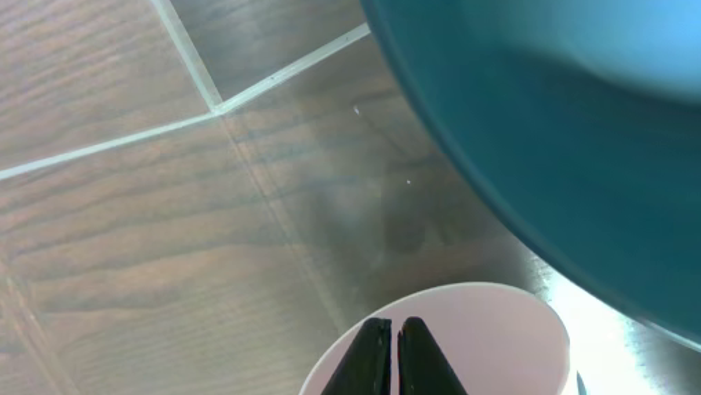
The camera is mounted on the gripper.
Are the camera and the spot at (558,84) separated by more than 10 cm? yes
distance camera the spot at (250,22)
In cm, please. roughly 16.4 cm
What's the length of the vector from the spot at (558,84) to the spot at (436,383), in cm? roughly 10.9 cm
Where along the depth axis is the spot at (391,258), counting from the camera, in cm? roughly 17.2 cm
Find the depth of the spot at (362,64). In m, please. roughly 0.158 m
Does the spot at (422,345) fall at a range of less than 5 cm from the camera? no
